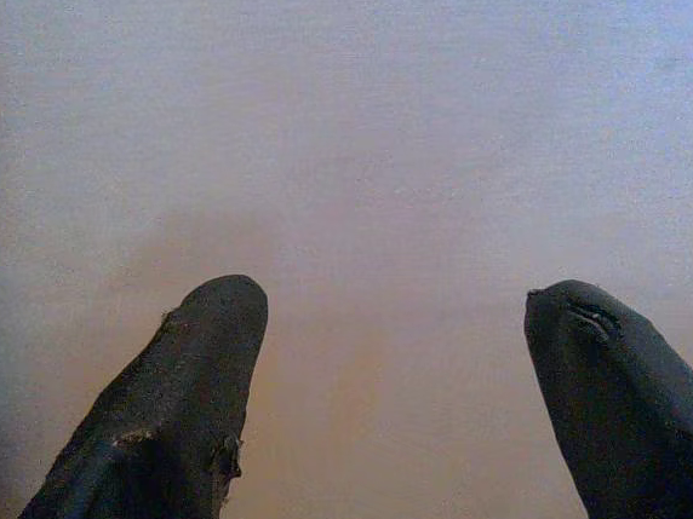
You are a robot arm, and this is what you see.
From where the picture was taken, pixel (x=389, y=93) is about 17.6 centimetres away.
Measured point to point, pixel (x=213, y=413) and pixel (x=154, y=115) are 13.3 centimetres apart.
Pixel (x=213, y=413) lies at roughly 7.0 centimetres from the camera.
